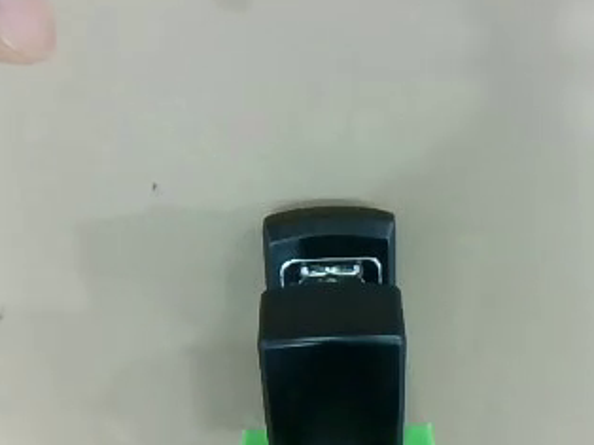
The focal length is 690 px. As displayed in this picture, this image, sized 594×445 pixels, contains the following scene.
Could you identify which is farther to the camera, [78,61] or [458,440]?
[458,440]

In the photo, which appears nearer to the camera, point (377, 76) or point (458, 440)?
point (377, 76)

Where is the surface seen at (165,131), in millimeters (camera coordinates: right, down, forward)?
(-33, -23, 170)

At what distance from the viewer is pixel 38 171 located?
175 mm

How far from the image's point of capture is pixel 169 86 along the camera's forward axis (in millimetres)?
167

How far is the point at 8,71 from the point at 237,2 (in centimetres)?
6.3

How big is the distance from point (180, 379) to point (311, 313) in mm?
83

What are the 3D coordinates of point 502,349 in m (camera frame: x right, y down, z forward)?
(0.056, 0.034, 0.180)

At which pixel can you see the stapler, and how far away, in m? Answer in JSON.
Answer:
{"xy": [330, 377], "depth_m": 0.115}

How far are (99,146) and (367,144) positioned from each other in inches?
2.70

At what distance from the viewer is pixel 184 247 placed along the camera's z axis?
0.584 feet

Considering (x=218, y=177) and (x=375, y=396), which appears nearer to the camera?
(x=375, y=396)

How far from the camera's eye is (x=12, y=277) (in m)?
0.183

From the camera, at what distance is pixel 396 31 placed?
161 millimetres

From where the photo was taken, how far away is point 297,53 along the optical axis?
16.4cm

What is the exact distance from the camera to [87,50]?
166 millimetres

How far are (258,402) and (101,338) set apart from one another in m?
0.048

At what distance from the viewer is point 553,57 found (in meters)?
0.160
